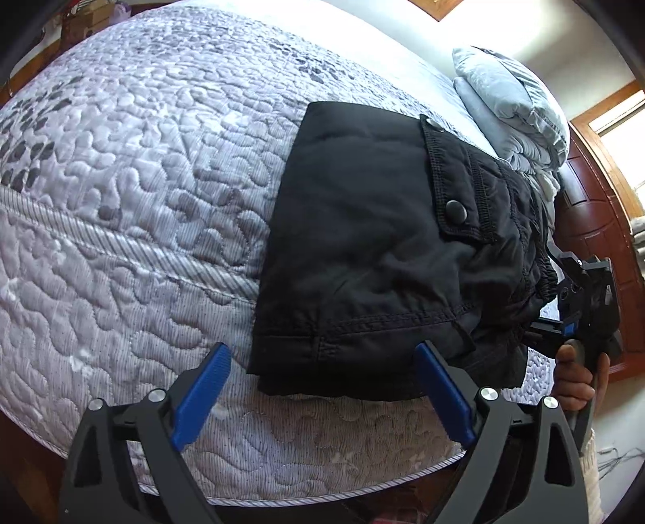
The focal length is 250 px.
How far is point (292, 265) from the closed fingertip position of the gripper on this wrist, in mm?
43

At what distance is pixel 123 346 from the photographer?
0.360ft

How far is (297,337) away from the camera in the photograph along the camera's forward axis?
0.399ft

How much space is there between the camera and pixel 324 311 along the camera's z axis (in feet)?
0.411

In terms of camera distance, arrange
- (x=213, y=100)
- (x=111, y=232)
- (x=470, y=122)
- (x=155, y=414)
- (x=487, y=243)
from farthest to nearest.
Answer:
1. (x=470, y=122)
2. (x=213, y=100)
3. (x=487, y=243)
4. (x=111, y=232)
5. (x=155, y=414)

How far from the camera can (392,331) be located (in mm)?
127

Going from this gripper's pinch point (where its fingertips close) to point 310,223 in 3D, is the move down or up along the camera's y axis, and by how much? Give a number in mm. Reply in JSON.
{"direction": "up", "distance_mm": 65}

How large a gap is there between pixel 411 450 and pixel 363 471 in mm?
58

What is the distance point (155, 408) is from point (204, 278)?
10.1 cm

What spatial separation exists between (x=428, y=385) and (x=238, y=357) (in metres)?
0.111

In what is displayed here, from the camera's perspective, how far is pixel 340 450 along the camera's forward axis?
0.498ft

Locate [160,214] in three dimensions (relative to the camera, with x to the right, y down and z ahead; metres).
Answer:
(-0.111, -0.042, 0.142)

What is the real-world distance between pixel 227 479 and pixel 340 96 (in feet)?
1.547

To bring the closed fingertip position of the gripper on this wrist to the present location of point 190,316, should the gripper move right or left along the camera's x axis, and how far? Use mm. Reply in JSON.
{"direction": "left", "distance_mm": 81}

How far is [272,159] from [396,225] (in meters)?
0.125

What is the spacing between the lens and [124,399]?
9.8 cm

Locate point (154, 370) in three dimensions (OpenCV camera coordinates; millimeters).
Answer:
(-99, 56, 116)

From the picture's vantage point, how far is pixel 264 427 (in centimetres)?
13.5

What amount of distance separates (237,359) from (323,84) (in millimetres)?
402

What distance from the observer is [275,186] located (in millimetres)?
191

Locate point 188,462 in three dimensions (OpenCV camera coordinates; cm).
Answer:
(-8.1, 11.4, 10.3)

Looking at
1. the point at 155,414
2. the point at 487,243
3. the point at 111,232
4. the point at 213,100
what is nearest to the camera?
the point at 155,414

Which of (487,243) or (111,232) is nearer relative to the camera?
(111,232)

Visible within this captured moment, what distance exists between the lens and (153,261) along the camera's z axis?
134 mm

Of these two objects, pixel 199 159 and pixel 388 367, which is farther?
pixel 199 159

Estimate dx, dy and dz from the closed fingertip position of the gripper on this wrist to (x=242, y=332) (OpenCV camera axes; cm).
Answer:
(-5.0, 0.1, 2.1)

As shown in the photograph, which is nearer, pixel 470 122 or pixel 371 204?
pixel 371 204
